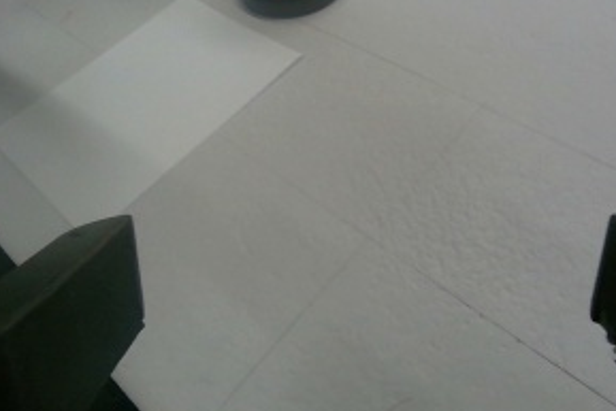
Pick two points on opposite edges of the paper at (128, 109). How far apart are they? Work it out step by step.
Physical size ≈ 14.5 cm
Endpoints: (38, 187), (233, 21)
Apparent size = √((233 − 38)² + (187 − 21)²) = 256 px
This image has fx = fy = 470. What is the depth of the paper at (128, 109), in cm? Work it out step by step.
Distance from the camera = focal length × physical size / apparent size = 470 × 14.5 / 256 = 26.6 cm
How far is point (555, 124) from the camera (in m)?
0.217
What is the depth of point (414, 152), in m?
0.217
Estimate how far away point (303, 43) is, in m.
0.266
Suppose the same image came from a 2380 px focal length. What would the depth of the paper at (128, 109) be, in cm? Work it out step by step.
Distance from the camera = focal length × physical size / apparent size = 2380 × 14.5 / 256 = 134.8 cm
